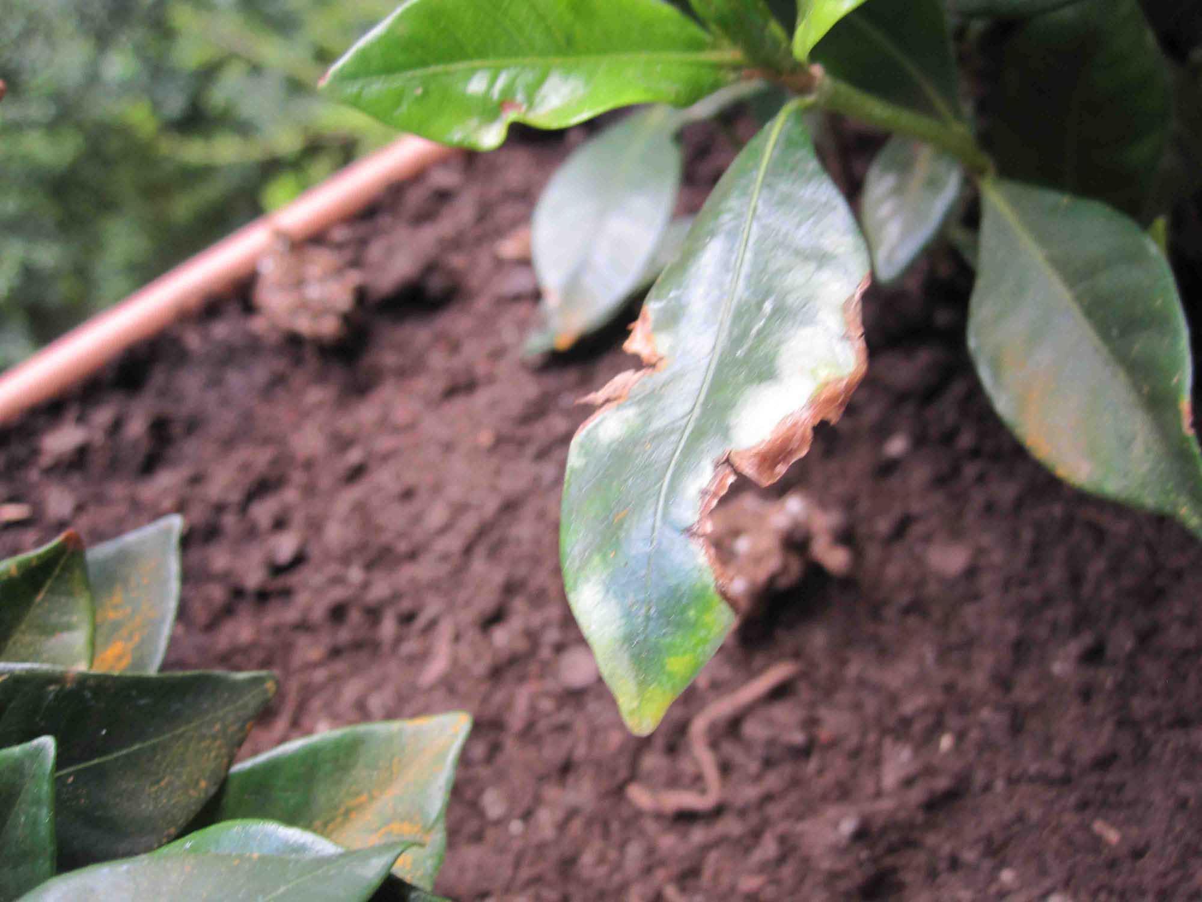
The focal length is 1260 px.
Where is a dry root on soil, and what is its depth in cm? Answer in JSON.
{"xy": [704, 749], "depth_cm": 21.7}
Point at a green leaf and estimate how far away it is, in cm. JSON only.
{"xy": [709, 409], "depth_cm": 15.8}
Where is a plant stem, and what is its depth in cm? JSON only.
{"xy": [890, 118], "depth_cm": 18.8}
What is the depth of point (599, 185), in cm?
25.8
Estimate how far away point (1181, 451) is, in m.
0.166
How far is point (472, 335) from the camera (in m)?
0.286
